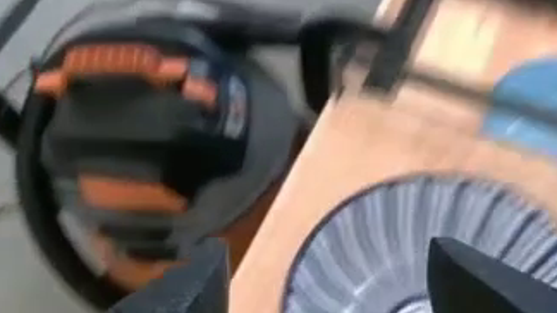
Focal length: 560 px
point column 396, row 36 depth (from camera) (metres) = 0.502
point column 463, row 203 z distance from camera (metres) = 0.240
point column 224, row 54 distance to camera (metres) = 1.002
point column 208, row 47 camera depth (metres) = 0.959
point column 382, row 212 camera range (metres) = 0.243
